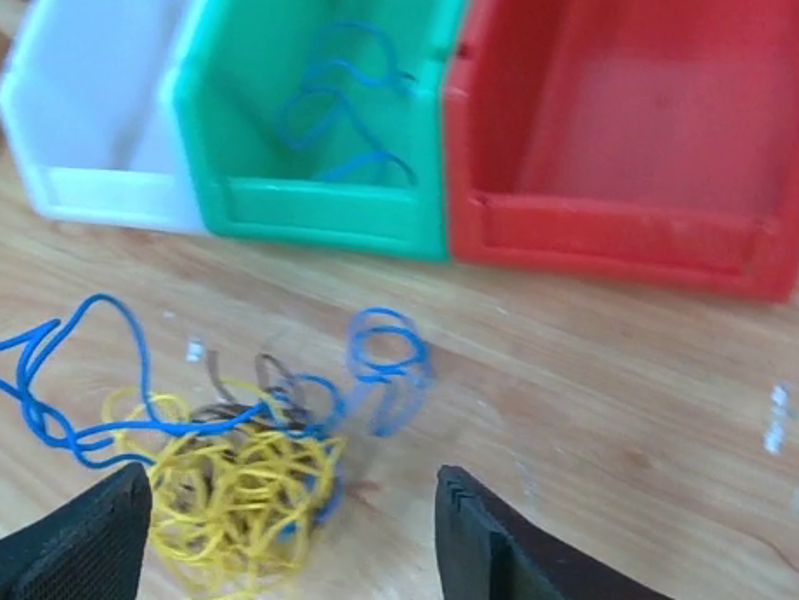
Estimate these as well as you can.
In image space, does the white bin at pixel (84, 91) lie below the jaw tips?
no

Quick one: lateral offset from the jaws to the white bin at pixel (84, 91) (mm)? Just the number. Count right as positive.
-128

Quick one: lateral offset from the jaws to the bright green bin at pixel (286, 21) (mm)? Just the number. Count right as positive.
-13

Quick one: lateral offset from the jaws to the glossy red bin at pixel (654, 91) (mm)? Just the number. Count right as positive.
+142

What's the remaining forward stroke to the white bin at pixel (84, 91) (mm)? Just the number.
306

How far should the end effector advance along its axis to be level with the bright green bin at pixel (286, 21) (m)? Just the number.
0.282

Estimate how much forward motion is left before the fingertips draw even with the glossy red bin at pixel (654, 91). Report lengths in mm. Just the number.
210

